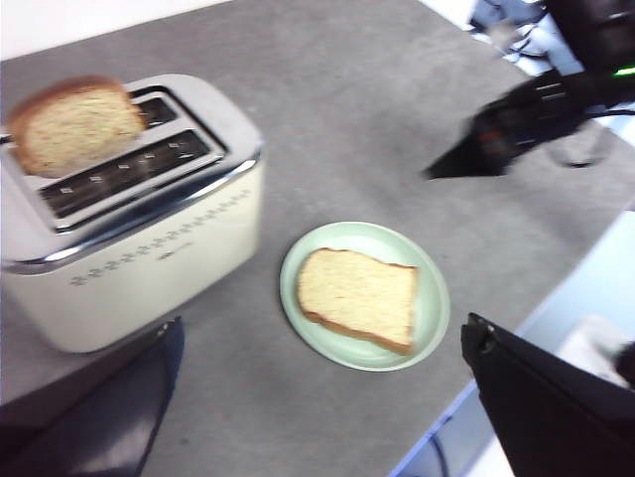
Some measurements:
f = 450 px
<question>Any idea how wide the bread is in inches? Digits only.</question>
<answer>5.6</answer>
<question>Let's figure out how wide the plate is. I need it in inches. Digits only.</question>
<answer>8.4</answer>
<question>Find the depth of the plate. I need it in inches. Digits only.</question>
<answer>22.6</answer>
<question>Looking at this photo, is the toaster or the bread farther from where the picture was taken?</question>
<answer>bread</answer>
